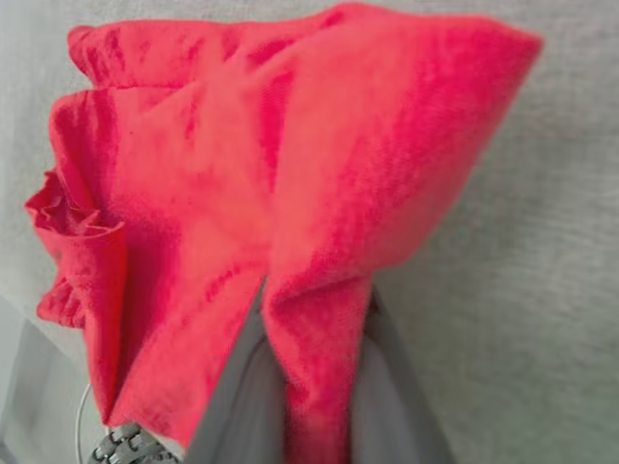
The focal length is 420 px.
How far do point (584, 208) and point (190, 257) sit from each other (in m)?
0.133

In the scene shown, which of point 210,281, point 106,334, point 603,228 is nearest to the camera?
point 603,228

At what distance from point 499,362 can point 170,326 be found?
0.387 feet

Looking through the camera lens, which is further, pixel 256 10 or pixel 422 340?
pixel 256 10

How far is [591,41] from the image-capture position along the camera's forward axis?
106mm

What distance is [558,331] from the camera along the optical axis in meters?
0.109

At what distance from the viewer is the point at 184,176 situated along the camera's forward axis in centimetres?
15.9

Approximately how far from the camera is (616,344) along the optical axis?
3.99 inches

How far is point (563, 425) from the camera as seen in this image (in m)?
0.108

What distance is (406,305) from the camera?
134 millimetres

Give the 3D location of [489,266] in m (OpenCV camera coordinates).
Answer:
(0.051, 0.010, 0.119)

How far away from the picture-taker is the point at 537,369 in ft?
0.366

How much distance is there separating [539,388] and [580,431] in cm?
1.3

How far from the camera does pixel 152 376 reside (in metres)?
0.164

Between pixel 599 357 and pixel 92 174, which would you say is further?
pixel 92 174

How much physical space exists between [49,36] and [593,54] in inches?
14.81

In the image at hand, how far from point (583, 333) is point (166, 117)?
0.155m

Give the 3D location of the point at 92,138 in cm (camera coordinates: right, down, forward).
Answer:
(-9.9, -4.3, 18.7)

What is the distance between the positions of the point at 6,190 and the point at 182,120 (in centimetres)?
27.6

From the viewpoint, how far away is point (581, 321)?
10.6cm

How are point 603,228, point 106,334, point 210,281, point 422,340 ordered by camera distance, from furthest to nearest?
point 106,334, point 210,281, point 422,340, point 603,228

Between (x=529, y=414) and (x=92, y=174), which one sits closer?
(x=529, y=414)

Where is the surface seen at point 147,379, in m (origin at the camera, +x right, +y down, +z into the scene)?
(-0.065, 0.059, 0.166)
